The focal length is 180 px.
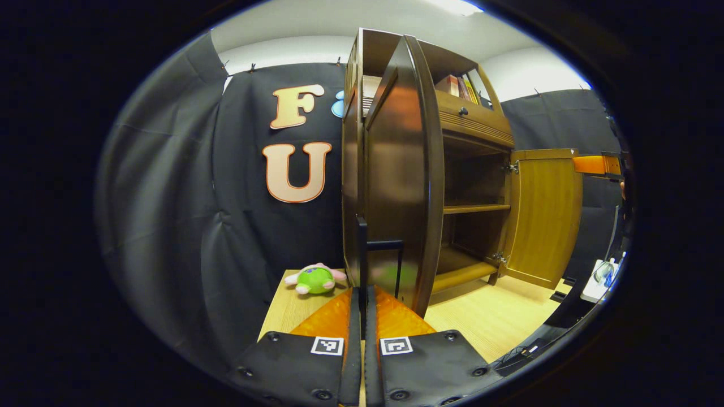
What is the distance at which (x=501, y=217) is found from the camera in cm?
54.7

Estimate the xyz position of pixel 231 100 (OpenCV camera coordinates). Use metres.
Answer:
(-0.721, -0.650, 0.636)

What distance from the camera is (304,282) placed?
0.60 meters

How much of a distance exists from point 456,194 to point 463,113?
0.52 metres

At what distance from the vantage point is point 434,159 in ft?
0.37

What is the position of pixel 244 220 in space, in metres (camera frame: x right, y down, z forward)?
(-0.590, 0.095, 0.771)

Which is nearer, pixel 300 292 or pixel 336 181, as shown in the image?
pixel 300 292

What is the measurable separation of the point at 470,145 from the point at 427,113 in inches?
18.69

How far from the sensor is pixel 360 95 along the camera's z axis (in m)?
0.34

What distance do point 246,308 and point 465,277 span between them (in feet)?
3.36

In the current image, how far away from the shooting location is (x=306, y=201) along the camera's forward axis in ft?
2.71

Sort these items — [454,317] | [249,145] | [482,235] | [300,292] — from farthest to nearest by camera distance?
[249,145] → [482,235] → [300,292] → [454,317]

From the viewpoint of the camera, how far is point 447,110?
0.38 m

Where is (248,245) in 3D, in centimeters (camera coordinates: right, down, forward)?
(-58.4, 24.2, 77.4)

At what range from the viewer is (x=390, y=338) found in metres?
0.06

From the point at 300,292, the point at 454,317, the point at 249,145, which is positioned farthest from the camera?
the point at 249,145

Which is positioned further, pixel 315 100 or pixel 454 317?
pixel 315 100

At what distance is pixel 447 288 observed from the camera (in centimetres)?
50.7

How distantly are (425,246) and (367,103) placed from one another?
0.37m

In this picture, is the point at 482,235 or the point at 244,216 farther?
the point at 244,216

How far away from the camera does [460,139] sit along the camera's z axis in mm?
409

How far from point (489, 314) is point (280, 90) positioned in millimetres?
1473

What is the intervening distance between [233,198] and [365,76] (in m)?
0.81
